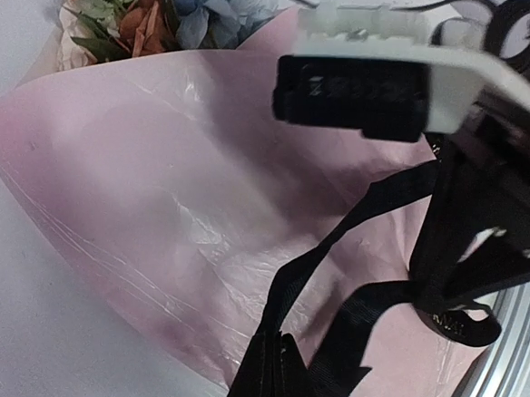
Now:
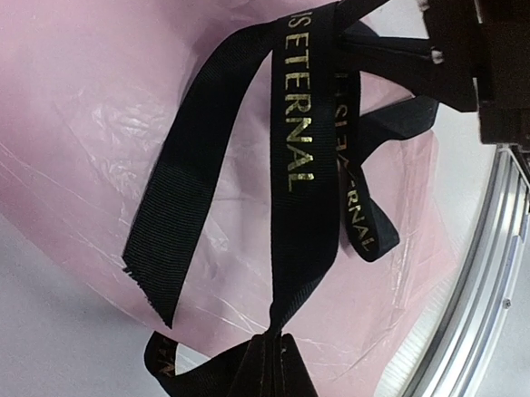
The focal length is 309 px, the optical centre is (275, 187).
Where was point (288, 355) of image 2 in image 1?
on the gripper
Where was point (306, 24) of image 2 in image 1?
moved
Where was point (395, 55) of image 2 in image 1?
moved
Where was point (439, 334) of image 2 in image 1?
[466, 374]
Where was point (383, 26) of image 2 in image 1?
hidden
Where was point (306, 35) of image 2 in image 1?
moved
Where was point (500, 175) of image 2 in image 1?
hidden
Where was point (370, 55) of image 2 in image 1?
moved
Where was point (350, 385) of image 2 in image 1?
out of view
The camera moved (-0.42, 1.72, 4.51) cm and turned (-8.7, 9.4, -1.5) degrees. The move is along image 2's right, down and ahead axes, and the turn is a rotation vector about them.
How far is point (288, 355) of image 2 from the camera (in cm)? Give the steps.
Match in image 1: it moves with the camera, so can't triangulate
Depth ≈ 7.6 cm
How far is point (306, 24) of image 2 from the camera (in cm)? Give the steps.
Match in image 1: it moved, so can't triangulate
Depth ≈ 11.6 cm
